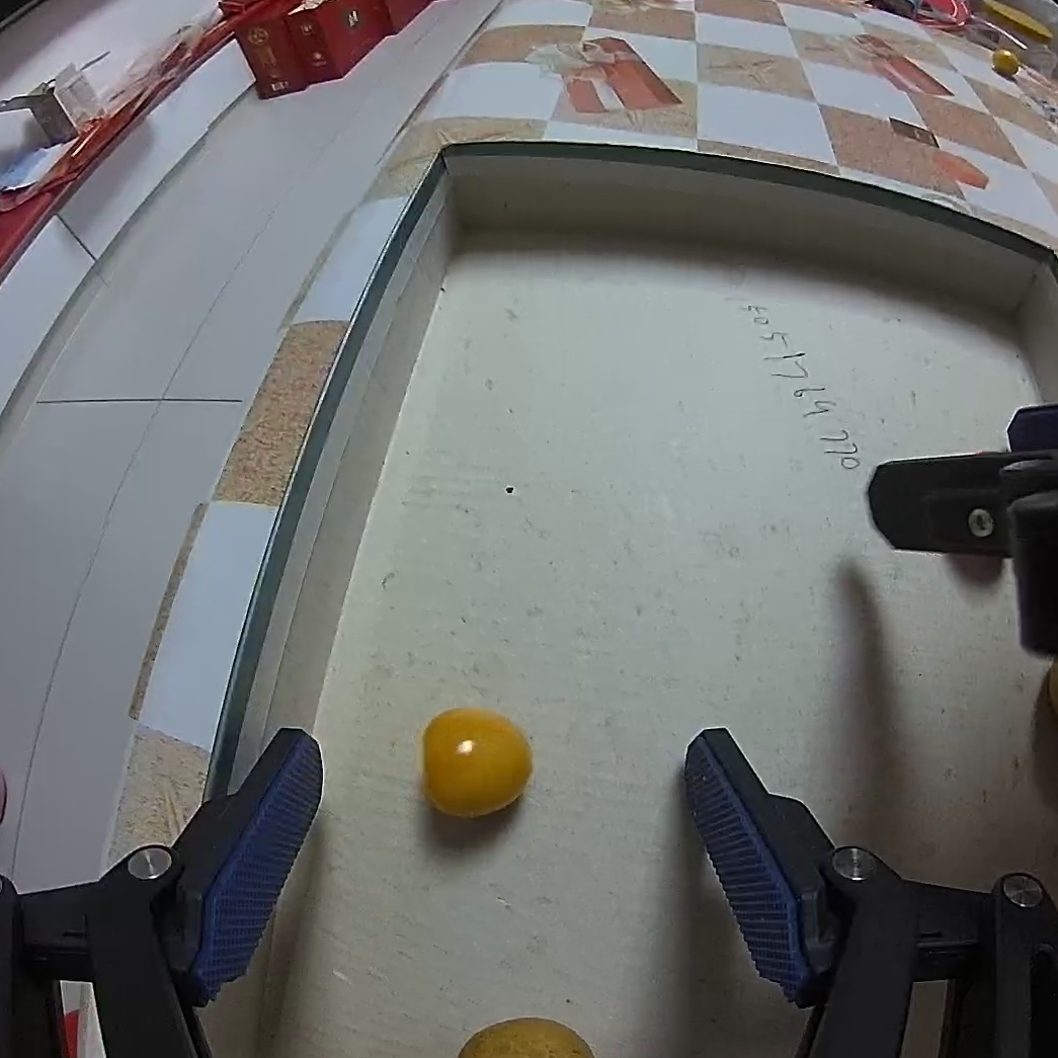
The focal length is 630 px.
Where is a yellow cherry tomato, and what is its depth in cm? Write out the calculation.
Position in the image: (476, 756)
Opposite edges: (476, 707), (478, 816)
Size in pixels = sqrt((478 - 476)^2 + (816 - 707)^2) = 109 px
Actual size: about 2.1 cm
Depth = focal length * actual size / size in pixels = 630 * 2.1 / 109 = 12.1 cm
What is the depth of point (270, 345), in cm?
98.7
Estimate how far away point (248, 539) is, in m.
0.160
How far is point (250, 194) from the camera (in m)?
1.199
